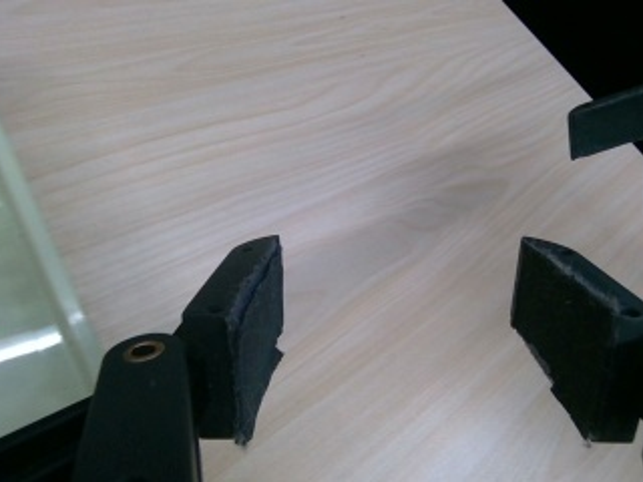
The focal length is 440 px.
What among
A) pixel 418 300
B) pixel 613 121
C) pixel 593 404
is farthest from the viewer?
pixel 418 300

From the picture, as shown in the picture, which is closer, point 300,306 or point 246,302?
point 246,302

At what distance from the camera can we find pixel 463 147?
14.05 inches

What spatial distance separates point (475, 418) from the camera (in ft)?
0.82

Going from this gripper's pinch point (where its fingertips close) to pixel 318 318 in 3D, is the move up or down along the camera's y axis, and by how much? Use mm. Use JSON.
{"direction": "down", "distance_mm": 37}

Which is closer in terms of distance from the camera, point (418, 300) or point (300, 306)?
point (300, 306)

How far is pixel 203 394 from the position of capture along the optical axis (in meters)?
0.07

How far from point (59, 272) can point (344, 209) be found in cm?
17.9

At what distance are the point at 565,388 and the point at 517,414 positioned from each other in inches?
8.52

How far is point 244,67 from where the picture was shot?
0.33 metres

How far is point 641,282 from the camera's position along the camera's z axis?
0.35m

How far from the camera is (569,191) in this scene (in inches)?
14.71

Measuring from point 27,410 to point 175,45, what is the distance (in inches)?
9.57

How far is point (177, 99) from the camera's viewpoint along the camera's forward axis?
0.969ft

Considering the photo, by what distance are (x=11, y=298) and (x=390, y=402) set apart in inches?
7.65

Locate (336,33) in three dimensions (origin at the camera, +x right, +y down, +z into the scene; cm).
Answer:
(1.3, -18.0, 37.6)

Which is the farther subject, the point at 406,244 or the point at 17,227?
the point at 406,244

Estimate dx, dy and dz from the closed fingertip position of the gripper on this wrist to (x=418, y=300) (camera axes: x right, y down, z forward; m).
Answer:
(0.043, 0.031, 0.165)

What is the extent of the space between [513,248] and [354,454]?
0.19 meters

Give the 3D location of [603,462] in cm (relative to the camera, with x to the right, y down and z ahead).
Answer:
(18.0, 14.2, 26.0)

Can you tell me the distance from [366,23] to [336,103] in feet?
0.38

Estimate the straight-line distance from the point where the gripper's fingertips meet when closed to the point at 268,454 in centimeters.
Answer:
14.7

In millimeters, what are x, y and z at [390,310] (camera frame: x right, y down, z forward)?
(43, 43, 268)

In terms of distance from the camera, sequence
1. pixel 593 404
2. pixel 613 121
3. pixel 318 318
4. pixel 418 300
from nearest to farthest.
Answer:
pixel 593 404, pixel 613 121, pixel 318 318, pixel 418 300

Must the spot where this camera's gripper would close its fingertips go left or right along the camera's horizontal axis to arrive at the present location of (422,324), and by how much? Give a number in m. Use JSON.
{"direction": "right", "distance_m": 0.044}

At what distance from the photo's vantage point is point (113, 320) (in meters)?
0.22

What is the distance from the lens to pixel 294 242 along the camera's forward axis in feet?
0.89
